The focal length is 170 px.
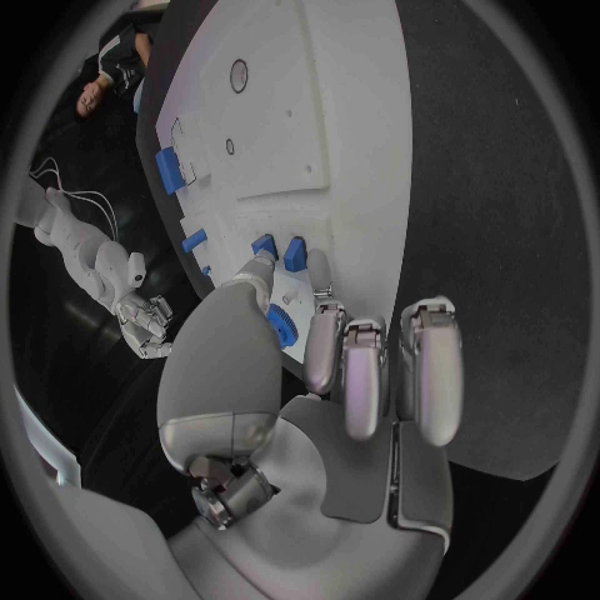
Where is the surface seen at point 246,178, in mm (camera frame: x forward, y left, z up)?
(127, 48, 86)

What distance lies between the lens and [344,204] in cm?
10.2

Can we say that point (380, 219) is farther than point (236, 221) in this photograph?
No

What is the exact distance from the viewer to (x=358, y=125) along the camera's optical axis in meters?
0.070

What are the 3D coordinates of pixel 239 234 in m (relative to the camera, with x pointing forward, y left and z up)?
(0.179, 0.072, 0.061)

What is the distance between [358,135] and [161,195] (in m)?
0.501

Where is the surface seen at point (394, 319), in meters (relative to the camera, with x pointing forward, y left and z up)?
(0.125, -0.074, -0.011)

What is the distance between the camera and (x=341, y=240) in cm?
11.8

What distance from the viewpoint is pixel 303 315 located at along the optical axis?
0.660 ft

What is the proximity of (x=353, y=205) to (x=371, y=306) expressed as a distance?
0.220 feet

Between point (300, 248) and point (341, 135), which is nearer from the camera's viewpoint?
point (341, 135)

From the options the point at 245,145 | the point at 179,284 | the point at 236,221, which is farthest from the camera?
the point at 179,284

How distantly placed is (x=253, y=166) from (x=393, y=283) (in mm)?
129

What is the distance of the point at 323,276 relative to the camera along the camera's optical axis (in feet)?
0.396

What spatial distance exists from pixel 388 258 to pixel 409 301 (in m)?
0.032

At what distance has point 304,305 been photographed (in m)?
0.189

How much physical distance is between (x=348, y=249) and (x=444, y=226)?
6.6 centimetres

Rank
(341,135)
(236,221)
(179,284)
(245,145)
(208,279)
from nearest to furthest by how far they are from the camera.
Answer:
(341,135)
(245,145)
(236,221)
(208,279)
(179,284)

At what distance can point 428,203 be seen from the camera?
0.072 meters

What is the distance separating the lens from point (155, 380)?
684 mm

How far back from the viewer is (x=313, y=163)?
91mm

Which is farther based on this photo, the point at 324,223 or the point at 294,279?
the point at 294,279

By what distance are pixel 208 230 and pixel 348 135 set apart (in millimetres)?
219
